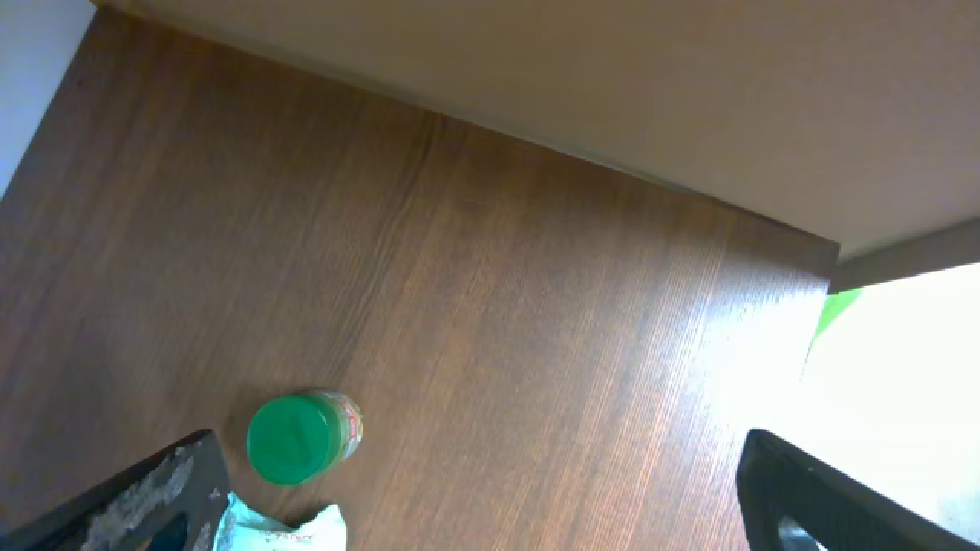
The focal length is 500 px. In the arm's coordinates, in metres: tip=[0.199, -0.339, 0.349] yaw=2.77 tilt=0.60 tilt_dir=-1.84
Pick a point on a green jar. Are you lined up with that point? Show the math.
Green jar: at (308, 426)
Where the gripper would land if lowered straight down: (516, 381)
Error right in the picture ≈ -0.155 m
Error up in the picture ≈ -0.031 m
Picture right, in the arm's axes = (cos(yaw), sin(yaw)) = (cos(2.77), sin(2.77)) = (-0.932, 0.363)
Picture up, in the arm's axes = (-sin(yaw), cos(yaw)) = (-0.363, -0.932)
Move = error right * picture right + error up * picture up = -0.155 * (-0.932, 0.363) + (-0.031) * (-0.363, -0.932) = (0.156, -0.027) m
Goal = tip + move = (0.199, -0.339) + (0.156, -0.027) = (0.355, -0.366) m
Length of the move = sqrt(0.156^2 + (-0.027)^2) = 0.158 m
Lined up (within 0.02 m)? 0.158 >= 0.02, so no
